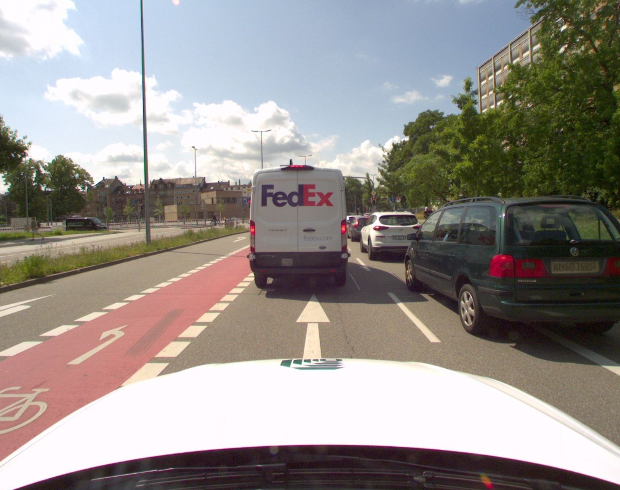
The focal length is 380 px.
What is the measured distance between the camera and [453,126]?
1233cm

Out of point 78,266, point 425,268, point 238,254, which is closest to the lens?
point 425,268

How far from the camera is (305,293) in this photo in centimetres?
751

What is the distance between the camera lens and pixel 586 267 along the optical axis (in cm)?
428

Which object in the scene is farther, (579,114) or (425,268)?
(579,114)

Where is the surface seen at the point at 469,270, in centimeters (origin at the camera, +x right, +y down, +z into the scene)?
(198, 31, 477)

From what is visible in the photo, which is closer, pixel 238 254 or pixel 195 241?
pixel 238 254

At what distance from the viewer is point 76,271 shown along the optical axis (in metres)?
10.5

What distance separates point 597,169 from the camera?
62.9 feet

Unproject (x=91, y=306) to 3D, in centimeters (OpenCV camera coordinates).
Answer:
(-375, 104, 655)

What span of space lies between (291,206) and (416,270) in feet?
8.89

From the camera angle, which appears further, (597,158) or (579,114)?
(579,114)

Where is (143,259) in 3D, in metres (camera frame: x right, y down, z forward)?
(-6.09, 0.50, 13.85)

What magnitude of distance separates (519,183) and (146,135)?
70.5ft

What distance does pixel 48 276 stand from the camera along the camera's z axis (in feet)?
30.6

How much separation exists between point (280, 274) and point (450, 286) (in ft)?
12.8

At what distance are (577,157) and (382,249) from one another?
575 inches

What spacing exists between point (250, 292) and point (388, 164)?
69.5ft

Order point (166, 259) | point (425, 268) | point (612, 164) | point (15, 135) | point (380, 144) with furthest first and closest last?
point (15, 135)
point (380, 144)
point (612, 164)
point (166, 259)
point (425, 268)

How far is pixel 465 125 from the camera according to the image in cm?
1222

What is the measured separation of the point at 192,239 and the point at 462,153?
15.5 metres

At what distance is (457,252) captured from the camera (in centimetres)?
525

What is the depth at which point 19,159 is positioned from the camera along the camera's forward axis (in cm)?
3055
